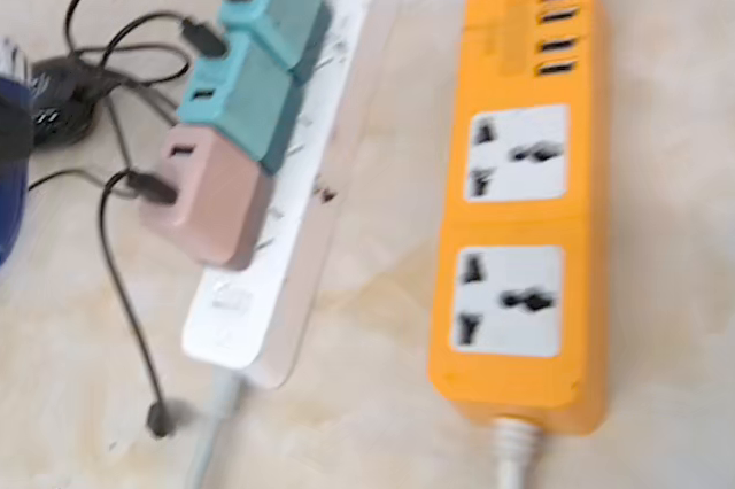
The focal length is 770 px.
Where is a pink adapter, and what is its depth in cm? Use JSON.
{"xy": [213, 220], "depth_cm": 29.3}
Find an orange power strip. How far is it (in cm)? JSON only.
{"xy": [519, 301], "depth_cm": 24.7}
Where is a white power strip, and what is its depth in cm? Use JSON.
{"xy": [252, 307], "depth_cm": 30.7}
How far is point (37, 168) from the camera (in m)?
0.471
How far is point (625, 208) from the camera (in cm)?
27.3
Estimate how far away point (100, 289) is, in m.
0.393
